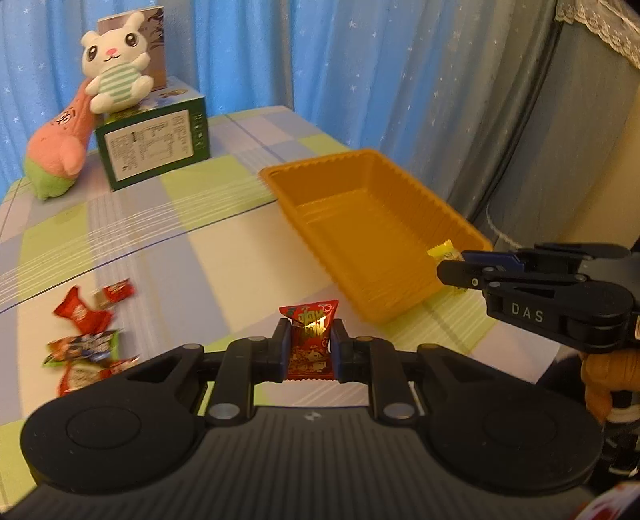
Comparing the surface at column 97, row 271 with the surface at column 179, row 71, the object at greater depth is the surface at column 179, row 71.
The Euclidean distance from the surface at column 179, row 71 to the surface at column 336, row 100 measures 49.0 cm.
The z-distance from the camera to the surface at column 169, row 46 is 52.5 cm.
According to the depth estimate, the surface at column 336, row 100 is 86.3 cm from the camera.
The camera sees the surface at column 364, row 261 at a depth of 39.4 cm.
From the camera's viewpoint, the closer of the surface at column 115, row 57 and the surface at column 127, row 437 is the surface at column 127, row 437.
